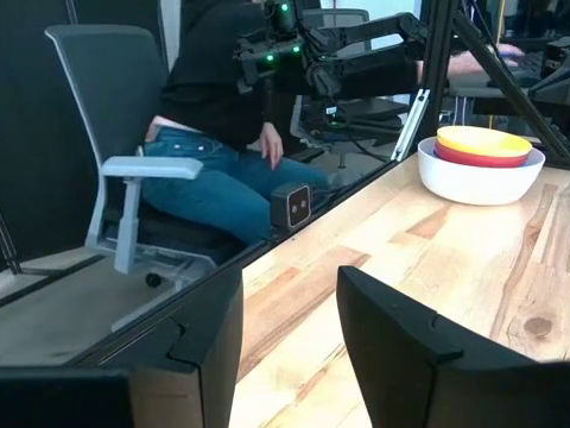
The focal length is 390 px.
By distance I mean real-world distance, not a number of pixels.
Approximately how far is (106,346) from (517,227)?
47.1 centimetres

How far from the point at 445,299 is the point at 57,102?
1.64 metres

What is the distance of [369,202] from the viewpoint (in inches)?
21.62

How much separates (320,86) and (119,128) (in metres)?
0.45

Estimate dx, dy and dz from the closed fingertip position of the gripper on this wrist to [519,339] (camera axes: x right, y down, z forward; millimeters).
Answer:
(184, 82, 210)

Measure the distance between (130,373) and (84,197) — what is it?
73.22 inches

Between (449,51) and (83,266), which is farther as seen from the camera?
(83,266)

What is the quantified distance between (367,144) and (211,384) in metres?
0.88

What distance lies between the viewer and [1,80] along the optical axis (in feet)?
4.37

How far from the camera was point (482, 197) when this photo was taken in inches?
20.78

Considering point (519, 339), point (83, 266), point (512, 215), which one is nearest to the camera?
point (519, 339)

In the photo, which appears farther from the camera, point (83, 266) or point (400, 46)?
point (83, 266)

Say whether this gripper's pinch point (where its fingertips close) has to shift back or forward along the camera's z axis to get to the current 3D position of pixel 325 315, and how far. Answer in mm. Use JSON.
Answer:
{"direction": "forward", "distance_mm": 237}

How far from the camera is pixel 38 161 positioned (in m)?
1.50

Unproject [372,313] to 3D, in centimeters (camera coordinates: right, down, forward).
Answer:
(1.8, 2.1, 8.2)

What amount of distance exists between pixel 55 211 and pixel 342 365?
166.2 centimetres

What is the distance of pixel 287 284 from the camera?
0.39 m

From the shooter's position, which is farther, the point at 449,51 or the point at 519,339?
the point at 449,51

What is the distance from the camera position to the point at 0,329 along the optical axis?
130.8 centimetres

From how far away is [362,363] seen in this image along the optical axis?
0.09 m

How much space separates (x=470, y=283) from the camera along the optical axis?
385mm

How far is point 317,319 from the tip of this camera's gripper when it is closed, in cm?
24.6

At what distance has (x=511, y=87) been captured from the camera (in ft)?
2.17

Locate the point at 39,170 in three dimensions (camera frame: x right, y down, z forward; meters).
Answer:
(-1.008, -0.178, 1.509)

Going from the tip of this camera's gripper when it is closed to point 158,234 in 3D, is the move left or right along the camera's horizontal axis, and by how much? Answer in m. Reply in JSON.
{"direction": "left", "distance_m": 0.253}

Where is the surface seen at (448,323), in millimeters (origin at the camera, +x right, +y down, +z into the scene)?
(30, 20, 73)

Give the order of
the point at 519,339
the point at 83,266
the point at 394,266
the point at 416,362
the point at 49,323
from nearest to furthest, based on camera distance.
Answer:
the point at 416,362 → the point at 519,339 → the point at 394,266 → the point at 49,323 → the point at 83,266
